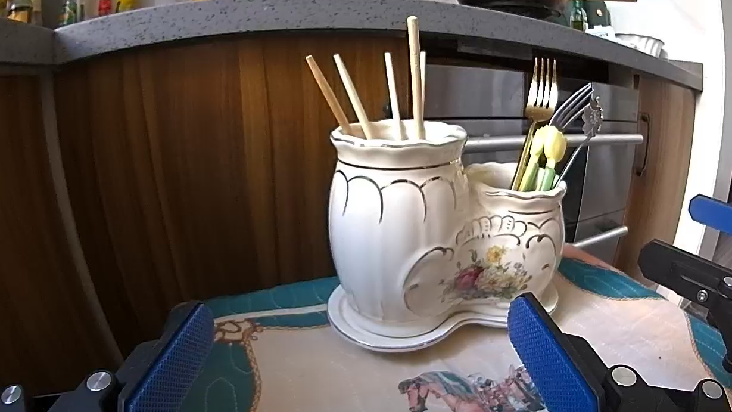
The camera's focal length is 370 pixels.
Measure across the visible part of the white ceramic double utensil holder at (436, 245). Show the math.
Physical size ≈ 14.2 cm
Edge pixels: (443, 337), (448, 124)
Apparent size = √((448 − 443)² + (337 − 124)²) = 213 px
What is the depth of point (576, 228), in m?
0.666
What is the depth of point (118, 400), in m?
0.059
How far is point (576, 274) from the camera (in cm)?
32.0
